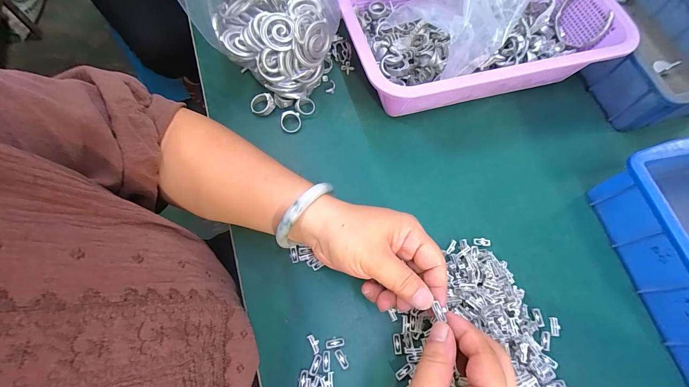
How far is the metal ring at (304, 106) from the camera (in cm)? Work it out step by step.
Endpoints: (293, 106), (315, 106)
Real size ≈ 2.5 cm
Apparent size = 315 - 293 = 22 px
Focal length ≈ 310 px
Depth = focal length * real size / apparent size = 310 * 2.5 / 22 = 35.2 cm
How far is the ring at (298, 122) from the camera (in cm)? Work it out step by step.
Endpoints: (290, 110), (290, 133)
Real size ≈ 2.7 cm
Apparent size = 133 - 110 = 23 px
Depth = focal length * real size / apparent size = 310 * 2.7 / 23 = 36.4 cm
